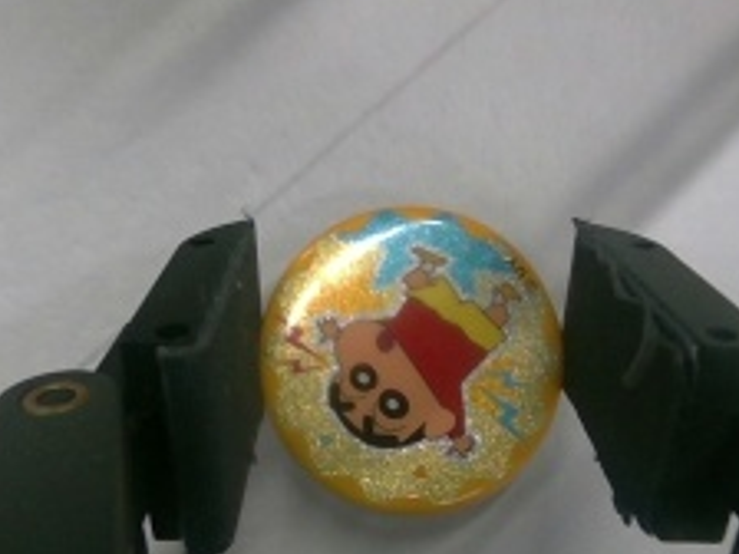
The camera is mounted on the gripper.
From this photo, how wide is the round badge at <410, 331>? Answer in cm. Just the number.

3.9

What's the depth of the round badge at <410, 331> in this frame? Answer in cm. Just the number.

9.2

